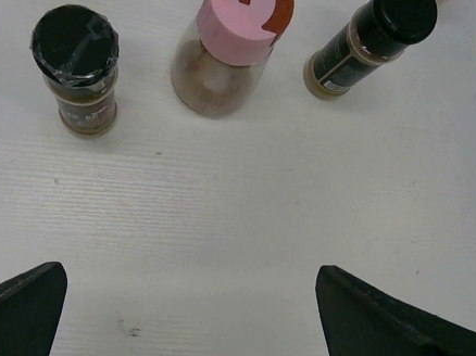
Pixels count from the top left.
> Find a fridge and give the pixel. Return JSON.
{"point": null}
> Where in the image do you see the pink-lidded jar, and how far from the camera (in cm)? Return JSON.
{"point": [233, 33], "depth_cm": 22}
> the dark-capped jar at (77, 71) how wide
Report lengths in cm. Round it. Return JSON.
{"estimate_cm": 4}
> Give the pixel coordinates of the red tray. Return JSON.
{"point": null}
